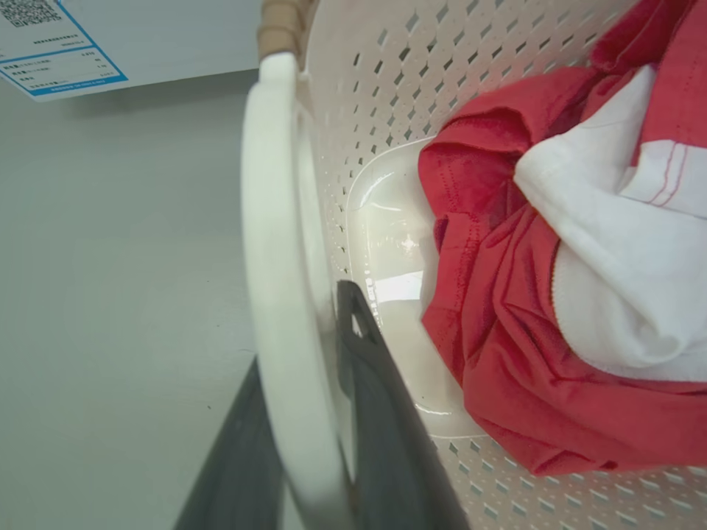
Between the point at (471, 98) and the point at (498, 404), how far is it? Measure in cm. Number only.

16.2

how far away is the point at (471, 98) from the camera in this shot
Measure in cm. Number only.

20.7

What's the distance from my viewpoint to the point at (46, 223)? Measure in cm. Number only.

21.8

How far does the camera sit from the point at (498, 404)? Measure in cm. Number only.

17.4

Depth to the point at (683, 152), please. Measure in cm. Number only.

13.8

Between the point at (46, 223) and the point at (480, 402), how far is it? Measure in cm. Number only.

28.7

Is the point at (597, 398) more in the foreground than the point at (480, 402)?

Yes

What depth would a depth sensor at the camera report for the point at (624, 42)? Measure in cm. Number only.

18.0

